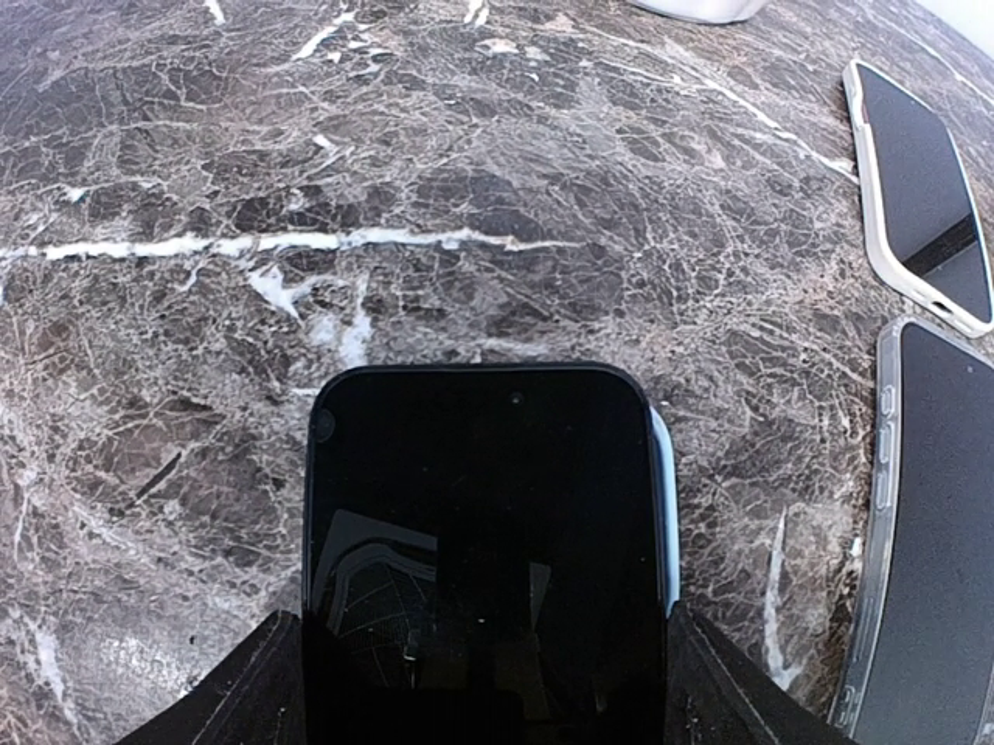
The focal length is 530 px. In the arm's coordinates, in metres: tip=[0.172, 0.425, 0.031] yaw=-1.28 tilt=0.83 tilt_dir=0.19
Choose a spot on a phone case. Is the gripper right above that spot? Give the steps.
Phone case: at (881, 256)
Spot straight below the gripper: (483, 643)
Offset right in the picture ≈ 0.150 m
Offset up in the picture ≈ 0.111 m
Picture right, in the arm's axes = (cos(yaw), sin(yaw)) = (cos(-1.28), sin(-1.28)) = (0.287, -0.958)
Picture up, in the arm's axes = (-sin(yaw), cos(yaw)) = (0.958, 0.287)
Move = offset right × picture right + offset up × picture up = 0.150 × (0.287, -0.958) + 0.111 × (0.958, 0.287) = (0.149, -0.112) m
Target = tip + move = (0.172, 0.425) + (0.149, -0.112) = (0.321, 0.313) m
Distance to move = √(0.149² + (-0.112)²) = 0.186 m
Lined up (within 0.02 m)? 0.186 ≥ 0.02, so no
